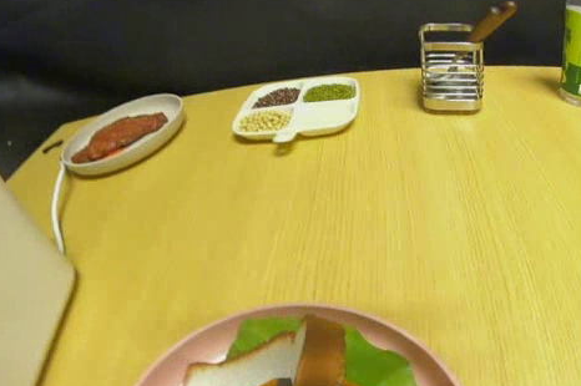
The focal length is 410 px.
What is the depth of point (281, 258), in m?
0.307
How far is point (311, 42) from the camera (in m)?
0.598
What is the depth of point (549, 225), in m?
0.291
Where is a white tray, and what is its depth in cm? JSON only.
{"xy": [321, 118], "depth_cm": 45.1}
